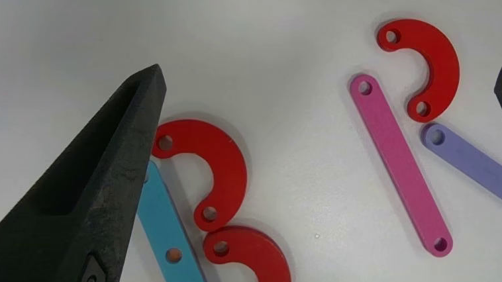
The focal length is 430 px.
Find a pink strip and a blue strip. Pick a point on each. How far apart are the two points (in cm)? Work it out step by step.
Pink strip: pixel (367, 96), depth ≈ 27.3 cm
Blue strip: pixel (155, 210), depth ≈ 24.9 cm
Difference in the image plane ≈ 14.4 cm
Depth difference = 27.3 - 24.9 = 2.4 cm
Straight-line distance = √(difference in the image plane² + depth difference²) = √(14.4² + 2.4²) = 14.6 cm
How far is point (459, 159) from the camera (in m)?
0.28
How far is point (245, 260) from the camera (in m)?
0.26
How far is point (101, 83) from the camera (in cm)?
25.6
